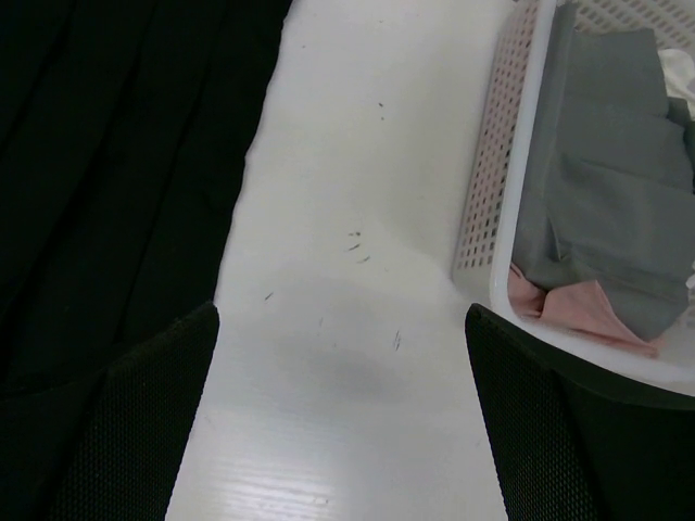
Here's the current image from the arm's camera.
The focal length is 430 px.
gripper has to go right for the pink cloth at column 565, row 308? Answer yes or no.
yes

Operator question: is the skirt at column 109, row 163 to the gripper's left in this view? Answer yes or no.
yes

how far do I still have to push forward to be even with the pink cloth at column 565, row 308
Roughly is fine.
roughly 9 centimetres

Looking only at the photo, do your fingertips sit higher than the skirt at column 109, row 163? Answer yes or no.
no

